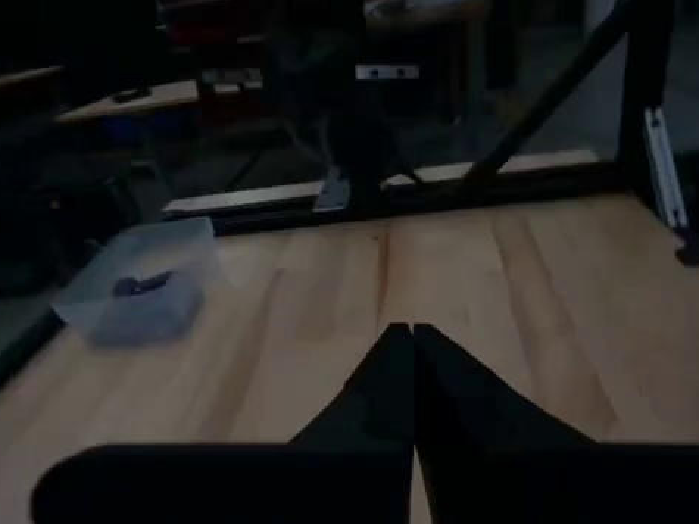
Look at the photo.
Question: Compare the depth of the surface at (62, 161) and the surface at (221, 303). Which is farther?
Answer: surface at (62, 161)

Question: Give me the range from the camera to the surface at (108, 262). Use cm. Digits only.
Answer: 59.9

Question: Which is at a greater distance from the camera, the surface at (55, 336) or the surface at (13, 124)?
Answer: surface at (13, 124)

Question: I want to know how far the surface at (128, 273) is from the camera. Use cm. Digits only.
Answer: 62.7

